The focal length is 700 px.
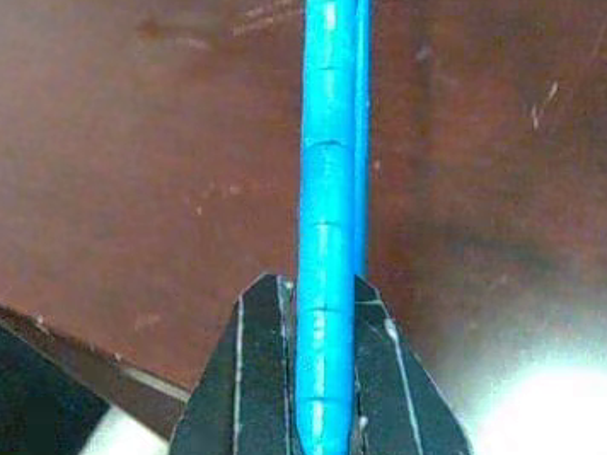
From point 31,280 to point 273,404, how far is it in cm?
18.3

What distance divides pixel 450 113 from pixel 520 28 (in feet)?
0.135

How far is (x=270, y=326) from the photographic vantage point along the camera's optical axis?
0.094 metres

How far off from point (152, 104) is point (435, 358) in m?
0.151

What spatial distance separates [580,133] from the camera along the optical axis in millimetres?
208

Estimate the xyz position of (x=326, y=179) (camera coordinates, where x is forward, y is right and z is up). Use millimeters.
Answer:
(96, 3, 7)

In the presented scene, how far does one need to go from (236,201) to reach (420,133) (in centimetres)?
6.3

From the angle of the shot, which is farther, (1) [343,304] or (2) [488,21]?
(2) [488,21]

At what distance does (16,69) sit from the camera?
0.310 m

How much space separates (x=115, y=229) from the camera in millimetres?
240

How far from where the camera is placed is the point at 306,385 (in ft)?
0.271

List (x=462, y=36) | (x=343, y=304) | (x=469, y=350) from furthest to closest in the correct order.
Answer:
(x=462, y=36) → (x=469, y=350) → (x=343, y=304)

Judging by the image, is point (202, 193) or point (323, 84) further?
point (202, 193)

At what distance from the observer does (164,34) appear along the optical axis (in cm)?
29.0

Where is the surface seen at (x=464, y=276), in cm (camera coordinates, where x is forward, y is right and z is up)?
(19.2, 4.3, -1.3)

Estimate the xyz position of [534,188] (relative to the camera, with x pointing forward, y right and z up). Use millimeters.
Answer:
(203, 64, 11)

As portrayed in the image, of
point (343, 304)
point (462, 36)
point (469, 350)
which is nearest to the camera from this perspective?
point (343, 304)

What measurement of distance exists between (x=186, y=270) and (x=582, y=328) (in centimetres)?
11.4

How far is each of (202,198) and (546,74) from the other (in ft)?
0.383

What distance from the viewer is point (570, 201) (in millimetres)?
197

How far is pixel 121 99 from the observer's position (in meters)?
0.276

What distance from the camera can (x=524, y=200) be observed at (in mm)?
202

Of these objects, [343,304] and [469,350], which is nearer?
[343,304]
